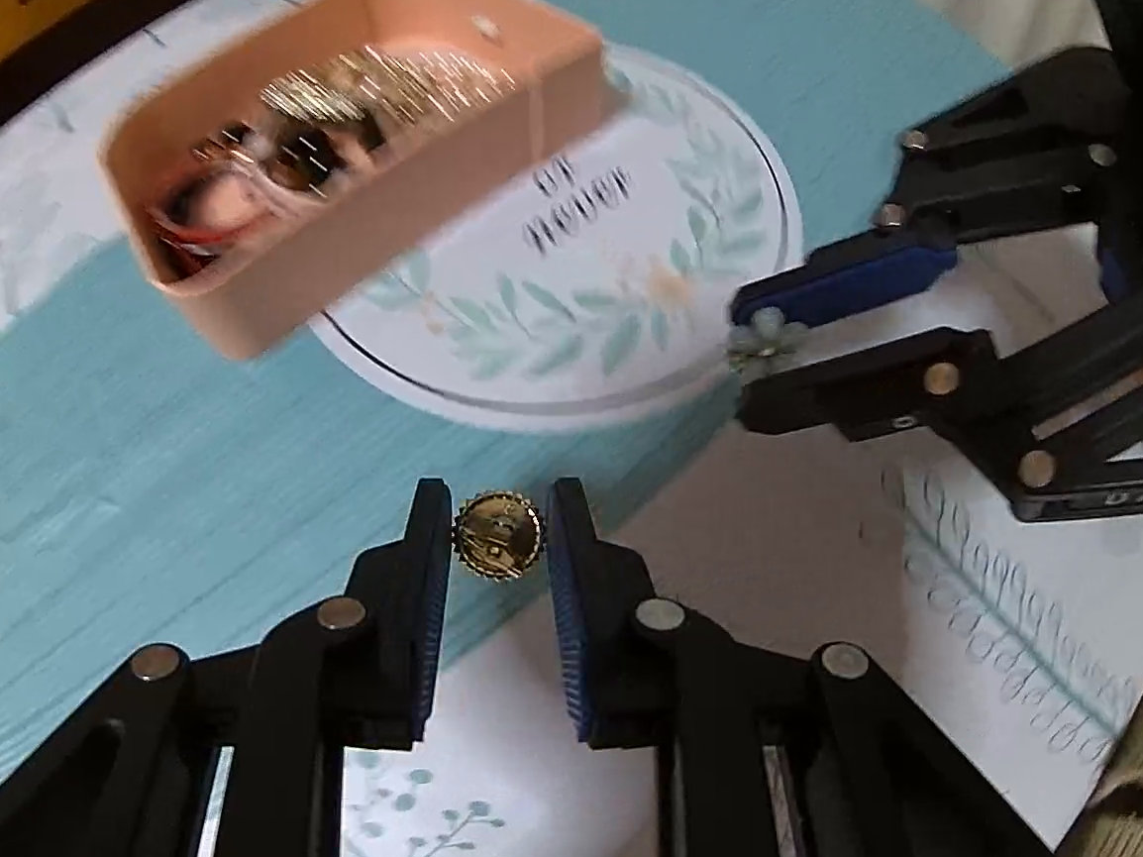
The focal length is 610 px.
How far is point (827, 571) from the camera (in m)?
0.150
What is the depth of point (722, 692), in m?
0.060
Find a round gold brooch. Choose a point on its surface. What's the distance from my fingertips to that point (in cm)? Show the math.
Where the fingertips would meet: at (486, 505), depth ~ 13.1 cm
Round gold brooch: at (499, 525), depth ~ 12.2 cm
Forward = object depth - fingertip depth = 12.2 - 13.1 = -0.9 cm
Right of the fingertips ~ 0.3 cm
Down from the fingertips ~ 0.2 cm
Distance = sqrt(forward**2 + right**2 + down**2) = sqrt((-0.9)**2 + 0.3**2 + 0.2**2) = 1.0 cm
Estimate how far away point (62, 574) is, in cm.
16.7
